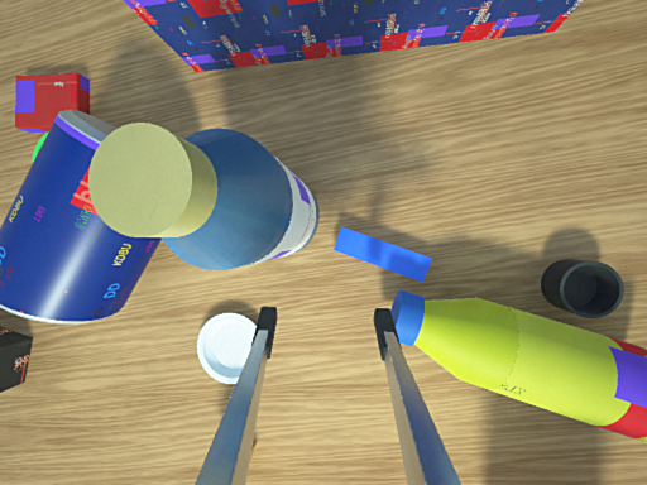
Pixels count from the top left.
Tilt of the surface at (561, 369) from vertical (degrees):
79 degrees
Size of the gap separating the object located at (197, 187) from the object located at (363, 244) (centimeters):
1.6 cm
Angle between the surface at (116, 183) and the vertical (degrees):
90 degrees
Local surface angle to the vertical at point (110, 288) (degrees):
12 degrees
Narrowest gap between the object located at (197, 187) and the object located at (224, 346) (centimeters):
4.7 cm
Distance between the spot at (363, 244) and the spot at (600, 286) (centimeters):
14.5 cm
